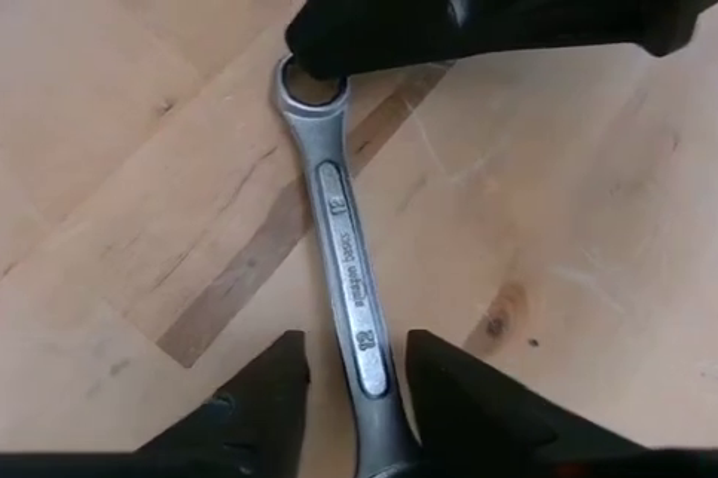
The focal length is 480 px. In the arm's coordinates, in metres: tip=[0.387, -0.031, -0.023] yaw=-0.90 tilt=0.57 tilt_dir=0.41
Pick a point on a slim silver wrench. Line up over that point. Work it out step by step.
Slim silver wrench: pixel (388, 450)
Where the gripper would land: (356, 356)
Offset right in the image ≈ -0.001 m
Offset up in the image ≈ -0.017 m
Image right, in the arm's axes = (cos(yaw), sin(yaw)) = (cos(-0.90), sin(-0.90)) = (0.622, -0.783)
Image up, in the arm's axes = (-sin(yaw), cos(yaw)) = (0.783, 0.622)
Move = offset right × image right + offset up × image up = -0.001 × (0.622, -0.783) + (-0.017) × (0.783, 0.622) = (-0.014, -0.010) m
Target = tip + move = (0.387, -0.031) + (-0.014, -0.010) = (0.373, -0.041) m
Distance to move = √((-0.014)² + (-0.010)²) = 0.017 m
Already lined up (within 0.02 m)? 0.017 < 0.02, so yes
